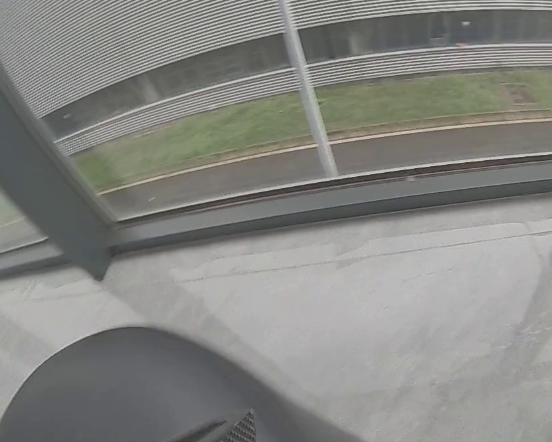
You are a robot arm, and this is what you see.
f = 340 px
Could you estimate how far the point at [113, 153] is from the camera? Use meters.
about 0.866 m
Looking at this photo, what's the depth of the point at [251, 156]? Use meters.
about 0.826 m
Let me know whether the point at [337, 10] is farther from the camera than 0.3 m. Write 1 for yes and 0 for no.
1
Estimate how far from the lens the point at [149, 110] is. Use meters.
about 0.767 m
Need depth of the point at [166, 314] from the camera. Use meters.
about 0.827 m
